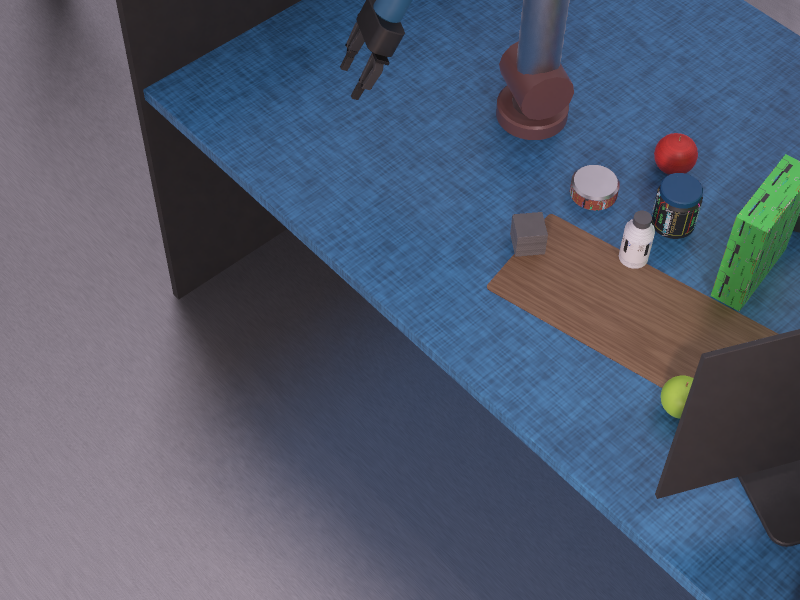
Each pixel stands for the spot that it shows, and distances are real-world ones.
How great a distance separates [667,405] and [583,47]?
0.86 meters

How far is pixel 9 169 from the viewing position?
329.7 cm

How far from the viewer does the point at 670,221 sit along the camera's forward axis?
231.0 centimetres

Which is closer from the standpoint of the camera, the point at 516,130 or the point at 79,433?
the point at 516,130

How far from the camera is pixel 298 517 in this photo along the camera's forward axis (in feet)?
8.97

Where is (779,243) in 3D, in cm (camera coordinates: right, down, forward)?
(63.0, -9.4, 224.4)

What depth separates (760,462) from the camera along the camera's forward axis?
1.93 metres

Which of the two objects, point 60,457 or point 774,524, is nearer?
point 774,524

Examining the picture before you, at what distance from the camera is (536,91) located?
2394 millimetres

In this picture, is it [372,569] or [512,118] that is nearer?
[512,118]

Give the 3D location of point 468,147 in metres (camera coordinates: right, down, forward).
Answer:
(0.125, -0.279, 2.474)

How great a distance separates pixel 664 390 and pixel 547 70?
633 millimetres

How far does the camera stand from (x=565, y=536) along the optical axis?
8.914 ft

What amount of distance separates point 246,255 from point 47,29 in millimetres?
964

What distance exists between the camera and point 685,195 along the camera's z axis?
2.28m

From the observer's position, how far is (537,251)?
7.589 feet

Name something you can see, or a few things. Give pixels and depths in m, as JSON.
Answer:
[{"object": "block", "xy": [528, 234], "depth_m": 2.281}, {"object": "bottle", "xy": [637, 240], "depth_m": 2.248}]

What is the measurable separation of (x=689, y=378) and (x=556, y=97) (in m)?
0.61
